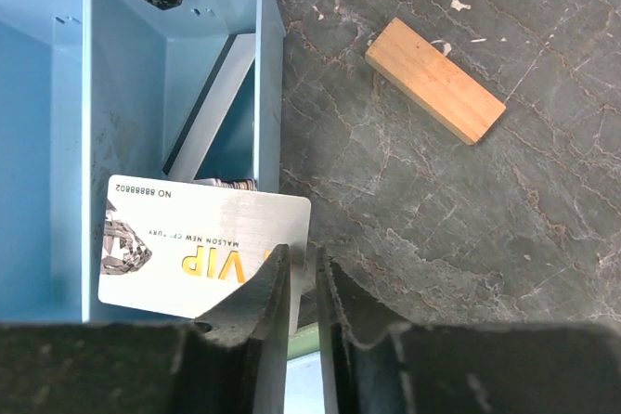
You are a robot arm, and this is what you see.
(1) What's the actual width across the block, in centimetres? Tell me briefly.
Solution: A gripper closing on the block needs an opening of about 2.6 centimetres.
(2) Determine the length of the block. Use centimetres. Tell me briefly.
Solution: A ruler laid along the block would read about 7.4 centimetres.
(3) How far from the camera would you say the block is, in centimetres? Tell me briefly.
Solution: The estimated depth of the block from the camera is 20.8 centimetres.
